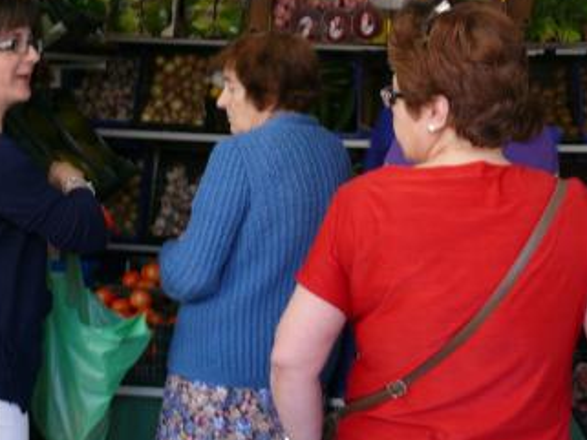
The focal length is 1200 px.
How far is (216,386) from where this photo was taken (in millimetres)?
2790

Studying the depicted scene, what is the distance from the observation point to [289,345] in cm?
199

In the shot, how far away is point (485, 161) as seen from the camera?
6.39 ft

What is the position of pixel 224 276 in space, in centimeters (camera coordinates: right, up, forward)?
(-16, -13, 274)

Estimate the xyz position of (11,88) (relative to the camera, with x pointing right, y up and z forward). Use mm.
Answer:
(-634, 298, 2779)

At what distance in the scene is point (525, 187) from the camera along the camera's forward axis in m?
1.92

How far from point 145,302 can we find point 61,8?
1.61 m

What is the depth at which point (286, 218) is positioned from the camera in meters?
2.70

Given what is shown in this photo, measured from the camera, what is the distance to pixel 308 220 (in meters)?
2.72

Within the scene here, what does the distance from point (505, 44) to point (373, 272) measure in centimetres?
43

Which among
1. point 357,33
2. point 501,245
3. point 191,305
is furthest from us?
point 357,33

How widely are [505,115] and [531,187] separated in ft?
0.41

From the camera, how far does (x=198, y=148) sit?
622cm

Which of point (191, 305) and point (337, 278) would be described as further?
point (191, 305)

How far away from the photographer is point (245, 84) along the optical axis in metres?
2.82

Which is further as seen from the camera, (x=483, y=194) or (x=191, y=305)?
(x=191, y=305)

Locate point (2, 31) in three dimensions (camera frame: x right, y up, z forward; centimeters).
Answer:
(-65, 42, 274)

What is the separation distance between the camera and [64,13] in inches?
184

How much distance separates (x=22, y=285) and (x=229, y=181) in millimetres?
537

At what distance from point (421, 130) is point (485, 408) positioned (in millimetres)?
466

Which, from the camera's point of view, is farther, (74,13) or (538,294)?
(74,13)

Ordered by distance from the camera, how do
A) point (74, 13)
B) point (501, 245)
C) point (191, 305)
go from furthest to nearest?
1. point (74, 13)
2. point (191, 305)
3. point (501, 245)

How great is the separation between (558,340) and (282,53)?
3.76 feet
